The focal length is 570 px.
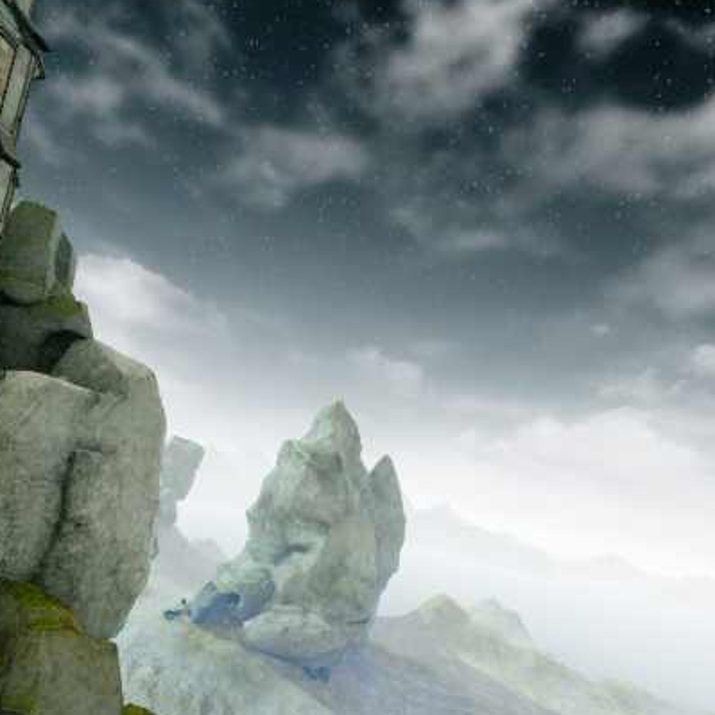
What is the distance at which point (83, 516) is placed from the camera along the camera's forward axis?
1783 centimetres

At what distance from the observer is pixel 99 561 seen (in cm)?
1834

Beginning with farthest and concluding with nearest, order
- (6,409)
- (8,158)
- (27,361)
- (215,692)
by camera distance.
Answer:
1. (215,692)
2. (27,361)
3. (8,158)
4. (6,409)

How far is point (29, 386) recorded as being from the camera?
676 inches

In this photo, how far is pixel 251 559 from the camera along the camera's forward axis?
204 feet

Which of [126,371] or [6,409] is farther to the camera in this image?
[126,371]

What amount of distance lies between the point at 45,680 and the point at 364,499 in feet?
190

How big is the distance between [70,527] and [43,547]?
1043 mm

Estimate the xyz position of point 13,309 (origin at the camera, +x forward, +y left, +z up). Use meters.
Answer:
(22.55, 14.38, 1.97)

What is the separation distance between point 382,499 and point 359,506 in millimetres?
8080

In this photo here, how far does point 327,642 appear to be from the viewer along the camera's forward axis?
171 feet

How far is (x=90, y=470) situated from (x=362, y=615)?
49.2 meters

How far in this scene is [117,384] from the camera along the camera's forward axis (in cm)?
2107

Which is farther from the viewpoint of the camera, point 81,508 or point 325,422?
point 325,422

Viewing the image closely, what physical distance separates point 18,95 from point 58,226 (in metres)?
5.51

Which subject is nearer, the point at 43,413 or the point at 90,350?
the point at 43,413

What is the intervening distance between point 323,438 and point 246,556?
16850 millimetres

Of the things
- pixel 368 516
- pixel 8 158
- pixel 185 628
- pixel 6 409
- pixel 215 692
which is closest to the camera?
pixel 6 409

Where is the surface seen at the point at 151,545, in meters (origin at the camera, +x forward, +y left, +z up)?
(21.85, 8.52, -7.80)

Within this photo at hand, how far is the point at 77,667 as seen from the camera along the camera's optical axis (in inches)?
565

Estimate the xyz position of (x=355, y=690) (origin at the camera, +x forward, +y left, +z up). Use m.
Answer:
(51.83, 0.20, -32.27)

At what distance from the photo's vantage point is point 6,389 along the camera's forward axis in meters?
16.6

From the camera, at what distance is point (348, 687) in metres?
51.8
